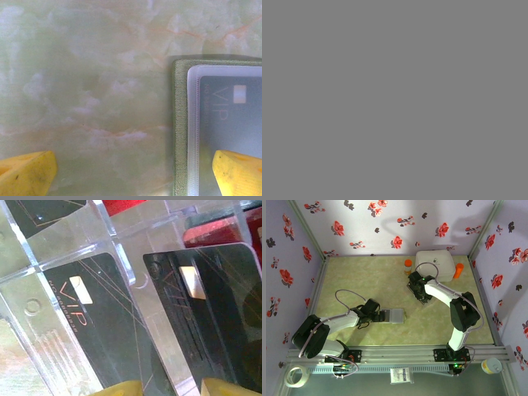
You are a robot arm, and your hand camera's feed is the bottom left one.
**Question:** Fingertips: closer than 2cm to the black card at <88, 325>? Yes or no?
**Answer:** no

